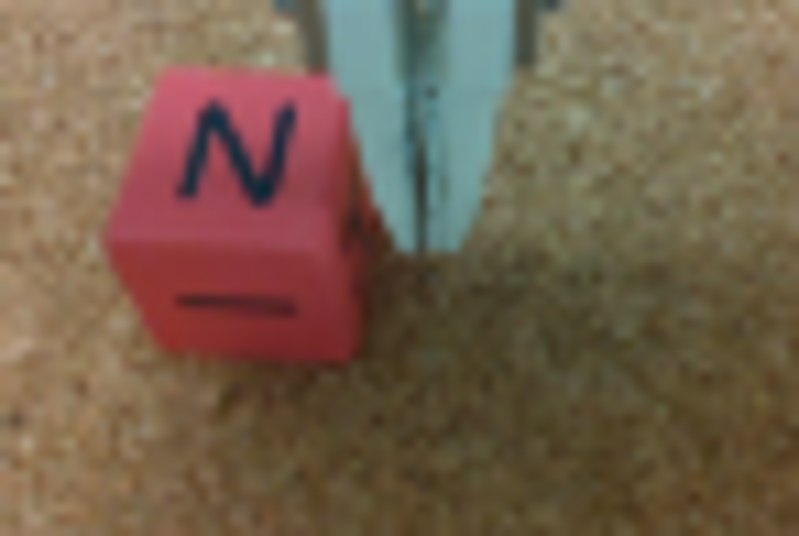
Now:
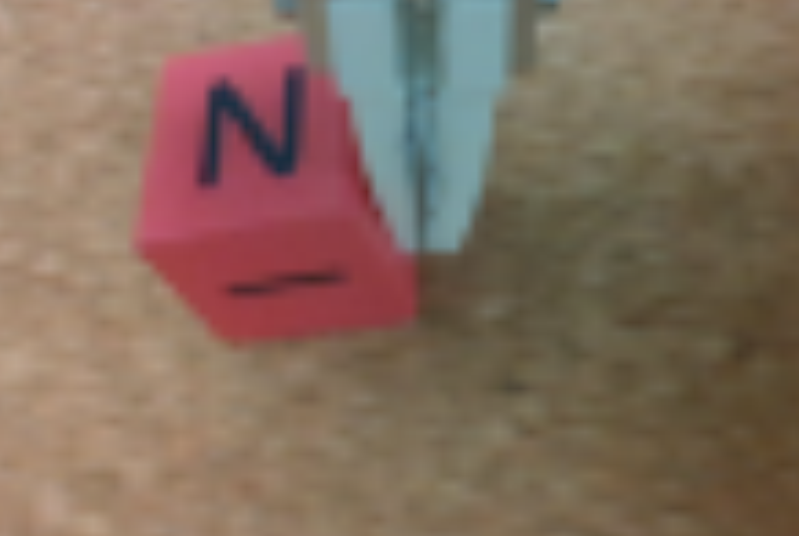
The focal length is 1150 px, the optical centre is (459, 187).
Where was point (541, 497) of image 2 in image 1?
[18, 525]
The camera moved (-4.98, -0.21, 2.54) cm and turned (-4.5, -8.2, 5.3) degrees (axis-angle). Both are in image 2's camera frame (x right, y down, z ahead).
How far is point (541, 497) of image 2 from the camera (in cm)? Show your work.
Match in image 1: (18, 525)
Lens distortion: small
With the camera's turn undone = (18, 525) rotated by (4.5, 8.2, -5.3) degrees = (231, 447)
Disparity in x = 231 - 541 = -310 px
Pixels from centre = 231 - 459 = -228 px
Depth = (focal length * move right - pixels from centre * move ahead) / disparity = (1150 * (-4.98) - (-228) * 2.54) / (-310) = (-5727 - (-579.12)) / (-310) = -5147.88 / (-310) = 16.6 cm
